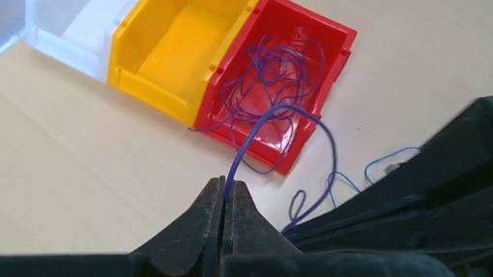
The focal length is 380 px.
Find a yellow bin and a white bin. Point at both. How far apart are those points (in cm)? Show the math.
Yellow bin: at (169, 43), depth: about 50.1 cm
White bin: at (78, 4), depth: about 50.3 cm
Difference in the image plane: about 13.6 cm
Depth difference = 50.3 - 50.1 = 0.2 cm
Straight-line distance = sqrt(difference in the image plane^2 + depth difference^2) = sqrt(13.6^2 + 0.2^2) = 13.6 cm
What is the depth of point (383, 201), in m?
0.176
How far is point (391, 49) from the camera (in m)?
0.517
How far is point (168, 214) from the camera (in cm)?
43.6
